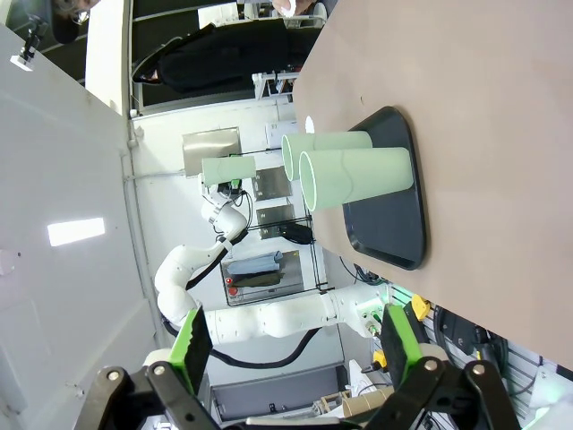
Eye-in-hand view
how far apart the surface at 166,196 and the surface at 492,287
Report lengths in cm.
434.7 centimetres.

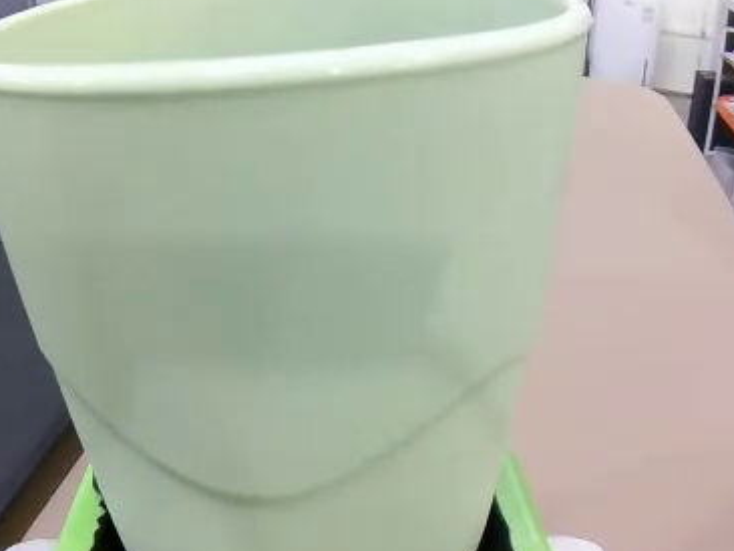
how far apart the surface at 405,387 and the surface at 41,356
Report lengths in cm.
24.3 centimetres.

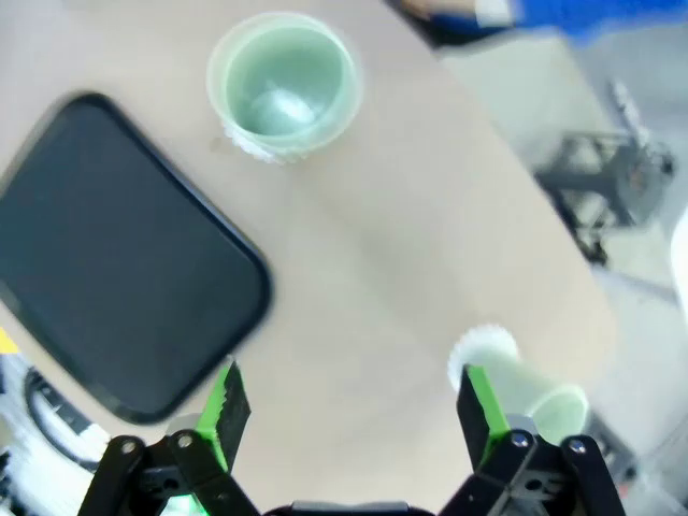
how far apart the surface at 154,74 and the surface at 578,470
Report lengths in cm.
44.2 centimetres.

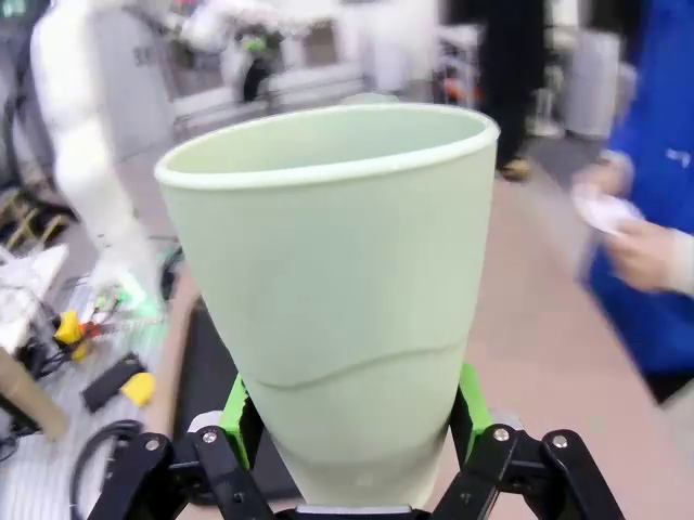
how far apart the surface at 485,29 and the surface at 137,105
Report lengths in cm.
337.1 centimetres.

